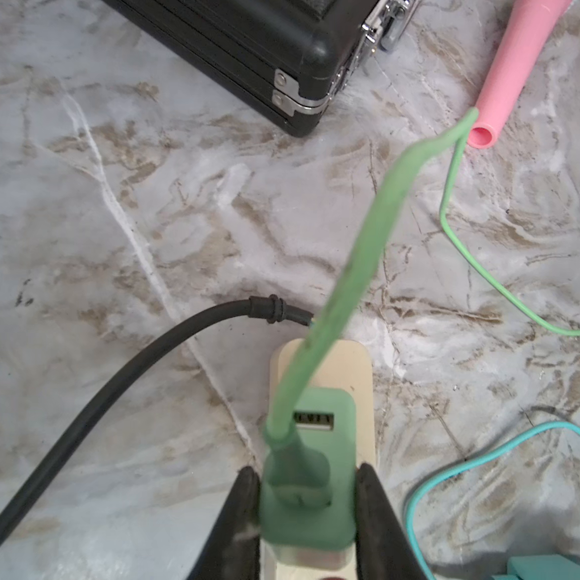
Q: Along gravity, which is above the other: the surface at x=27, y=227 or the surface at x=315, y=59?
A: surface at x=315, y=59
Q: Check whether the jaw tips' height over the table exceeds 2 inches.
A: Yes.
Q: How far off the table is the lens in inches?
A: 7.1
